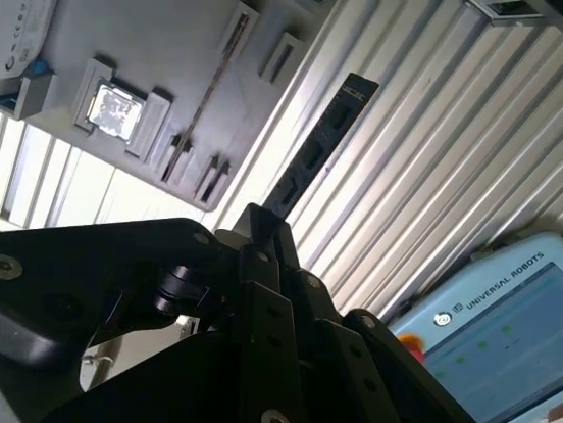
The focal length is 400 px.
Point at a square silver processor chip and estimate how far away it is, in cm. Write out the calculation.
Position in the image: (114, 111)
Opposite edges: (92, 101), (136, 122)
Size in the image = sqrt((136 - 92)**2 + (122 - 101)**2) = 49 px
Physical size ~ 3.6 cm
Depth = focal length * physical size / size in the image = 400 * 3.6 / 49 = 29.4 cm
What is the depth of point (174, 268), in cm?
10.1
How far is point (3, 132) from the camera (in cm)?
33.1
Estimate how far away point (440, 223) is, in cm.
37.7
